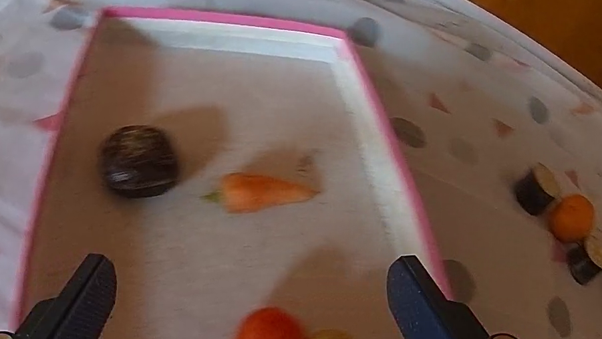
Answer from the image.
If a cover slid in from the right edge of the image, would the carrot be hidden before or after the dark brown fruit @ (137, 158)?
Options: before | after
before
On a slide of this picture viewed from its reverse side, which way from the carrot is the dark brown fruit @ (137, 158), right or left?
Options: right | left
right
